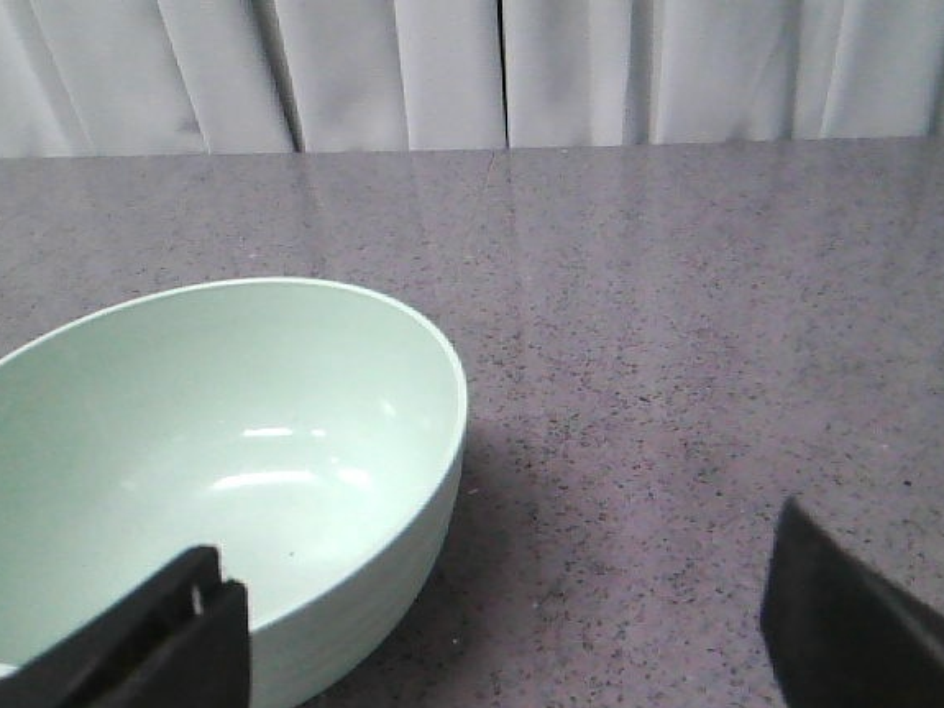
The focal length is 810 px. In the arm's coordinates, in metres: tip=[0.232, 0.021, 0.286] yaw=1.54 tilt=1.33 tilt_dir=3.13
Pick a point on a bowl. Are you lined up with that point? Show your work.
Bowl: at (276, 422)
Where the gripper would land, going straight down: below the image
Gap right in the image ≈ -0.116 m
Gap up in the image ≈ 0.225 m
Image right, in the arm's axes = (cos(yaw), sin(yaw)) = (cos(1.54), sin(1.54)) = (0.031, 1.000)
Image up, in the arm's axes = (-sin(yaw), cos(yaw)) = (-1.000, 0.031)
Move = gap right · image right + gap up · image up = -0.116 · (0.031, 1.000) + 0.225 · (-1.000, 0.031) = (-0.229, -0.109) m
Target = tip + move = (0.232, 0.021) + (-0.229, -0.109) = (0.003, -0.088) m
Length of the move = √((-0.229)² + (-0.109)²) = 0.254 m
Lined up (within 0.02 m)? 0.254 ≥ 0.02, so no
